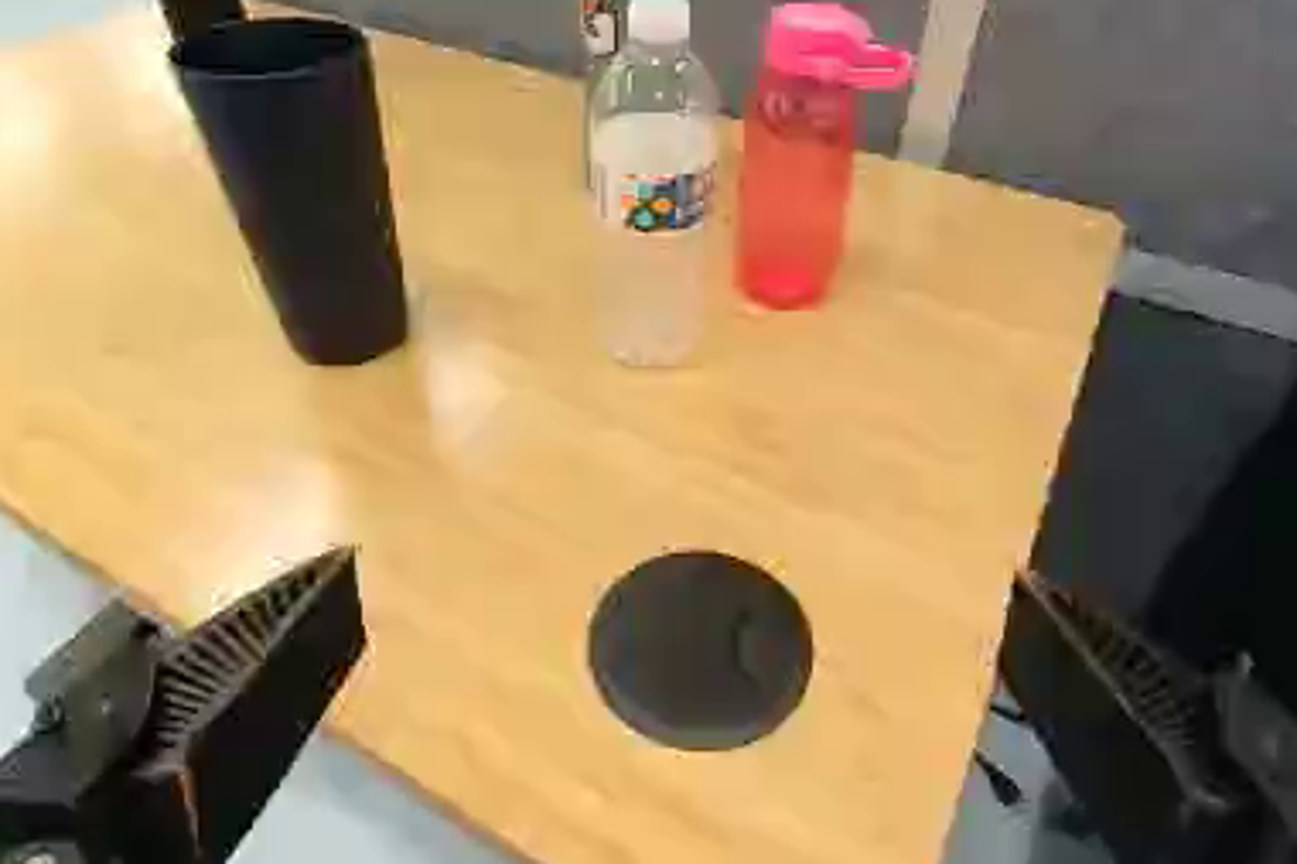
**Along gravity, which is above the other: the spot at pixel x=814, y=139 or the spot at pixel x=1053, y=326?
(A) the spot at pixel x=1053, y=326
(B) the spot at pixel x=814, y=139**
B

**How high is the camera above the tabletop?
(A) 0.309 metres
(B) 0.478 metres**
A

